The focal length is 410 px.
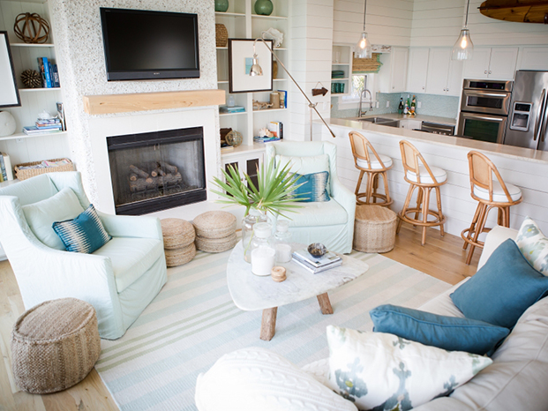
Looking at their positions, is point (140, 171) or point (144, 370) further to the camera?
point (140, 171)

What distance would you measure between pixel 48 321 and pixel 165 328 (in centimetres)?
73

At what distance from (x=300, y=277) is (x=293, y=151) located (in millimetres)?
1673

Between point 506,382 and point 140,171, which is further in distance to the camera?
point 140,171

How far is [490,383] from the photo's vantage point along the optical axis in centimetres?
122

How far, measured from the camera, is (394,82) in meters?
6.59

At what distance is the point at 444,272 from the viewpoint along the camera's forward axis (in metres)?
3.45

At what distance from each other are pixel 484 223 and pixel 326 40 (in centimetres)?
301

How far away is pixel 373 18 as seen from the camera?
593 centimetres

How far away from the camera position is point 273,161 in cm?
282

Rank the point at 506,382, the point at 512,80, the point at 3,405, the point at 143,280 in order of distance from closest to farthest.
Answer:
1. the point at 506,382
2. the point at 3,405
3. the point at 143,280
4. the point at 512,80

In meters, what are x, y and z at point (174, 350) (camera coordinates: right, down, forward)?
(-0.60, 0.87, 2.51)

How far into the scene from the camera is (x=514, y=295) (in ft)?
5.86

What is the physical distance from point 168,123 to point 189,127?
24 centimetres

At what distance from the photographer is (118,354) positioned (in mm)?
2479

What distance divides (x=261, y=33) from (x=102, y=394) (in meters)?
4.38

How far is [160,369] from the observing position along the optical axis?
235cm

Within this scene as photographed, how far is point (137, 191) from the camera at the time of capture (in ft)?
14.0

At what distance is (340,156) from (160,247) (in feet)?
8.95

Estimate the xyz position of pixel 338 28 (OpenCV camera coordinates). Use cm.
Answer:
(87, -238, 555)

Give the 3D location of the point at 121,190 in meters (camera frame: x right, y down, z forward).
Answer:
(-1.52, -0.15, 4.16)

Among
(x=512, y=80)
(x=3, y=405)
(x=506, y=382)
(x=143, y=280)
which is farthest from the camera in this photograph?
(x=512, y=80)

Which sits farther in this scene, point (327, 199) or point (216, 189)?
point (216, 189)
